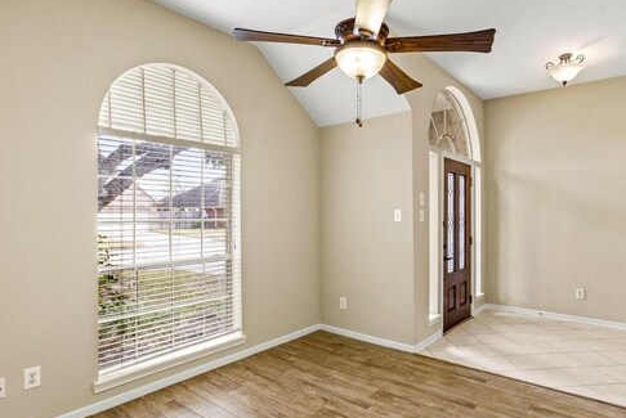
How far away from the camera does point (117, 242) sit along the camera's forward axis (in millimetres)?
2821

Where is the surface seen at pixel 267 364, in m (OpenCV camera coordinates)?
(-0.41, 1.43, 3.38)

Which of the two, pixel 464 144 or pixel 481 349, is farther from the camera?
pixel 464 144

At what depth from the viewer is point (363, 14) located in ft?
5.68

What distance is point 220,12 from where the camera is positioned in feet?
10.1

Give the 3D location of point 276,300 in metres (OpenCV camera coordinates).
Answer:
(-0.37, 0.96, 3.87)

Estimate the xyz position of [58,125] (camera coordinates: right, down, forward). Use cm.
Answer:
(-164, -54, 255)

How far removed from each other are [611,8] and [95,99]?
388 centimetres

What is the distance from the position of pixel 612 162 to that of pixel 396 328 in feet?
10.7

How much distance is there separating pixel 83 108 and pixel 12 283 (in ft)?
3.92

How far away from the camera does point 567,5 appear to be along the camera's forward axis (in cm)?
271

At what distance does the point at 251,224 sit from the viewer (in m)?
3.64

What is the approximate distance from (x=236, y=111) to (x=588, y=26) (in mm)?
3143

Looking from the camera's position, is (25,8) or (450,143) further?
(450,143)

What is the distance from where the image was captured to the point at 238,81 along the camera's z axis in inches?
140

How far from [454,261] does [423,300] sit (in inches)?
36.6

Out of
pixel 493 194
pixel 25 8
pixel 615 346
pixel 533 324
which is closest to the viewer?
pixel 25 8

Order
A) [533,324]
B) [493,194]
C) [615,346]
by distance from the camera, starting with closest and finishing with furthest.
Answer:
[615,346] → [533,324] → [493,194]

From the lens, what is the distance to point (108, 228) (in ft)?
9.11

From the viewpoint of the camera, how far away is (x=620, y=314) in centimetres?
404

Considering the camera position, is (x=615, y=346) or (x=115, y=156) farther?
(x=615, y=346)

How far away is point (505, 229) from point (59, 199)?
4.94 meters

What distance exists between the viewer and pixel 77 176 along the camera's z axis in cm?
262
